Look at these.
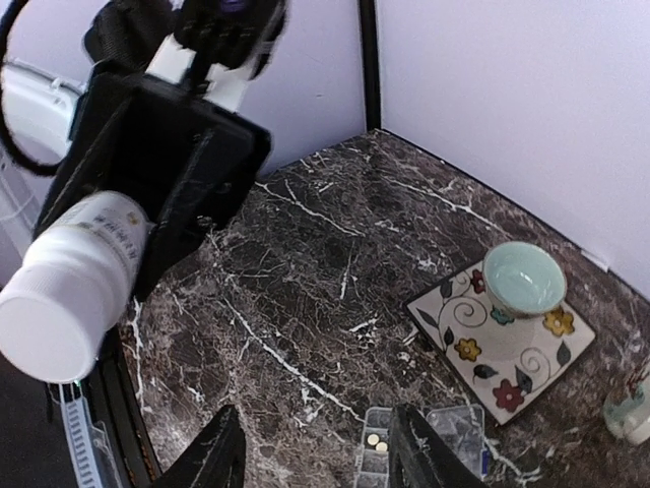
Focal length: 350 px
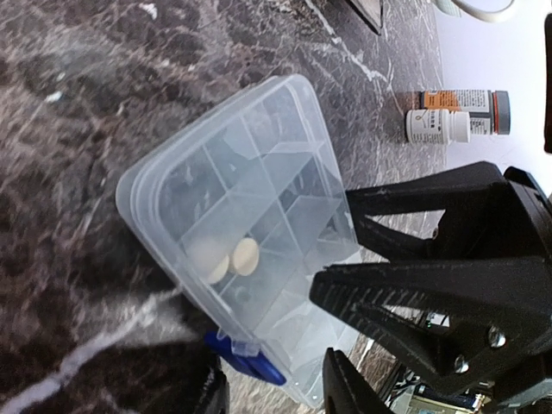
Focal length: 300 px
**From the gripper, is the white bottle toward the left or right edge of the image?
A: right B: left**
A

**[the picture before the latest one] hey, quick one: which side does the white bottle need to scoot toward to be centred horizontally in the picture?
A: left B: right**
B

